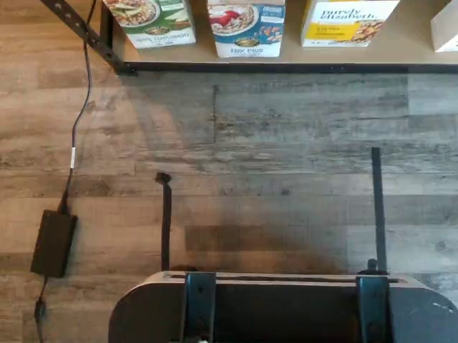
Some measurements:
Q1. I'd like the distance from the camera to the power adapter near (58, 225).
[A] 0.293 metres
[B] 0.529 metres
[C] 0.954 metres
A1. [C]

Q2. Quick check: the power adapter near (58, 225) wider than 0.2 metres?
[A] No
[B] Yes
A2. [A]

Q3. Tell me the actual length of the power adapter near (58, 225).
[A] 0.311 metres
[B] 0.212 metres
[C] 0.145 metres
[D] 0.456 metres
A3. [C]

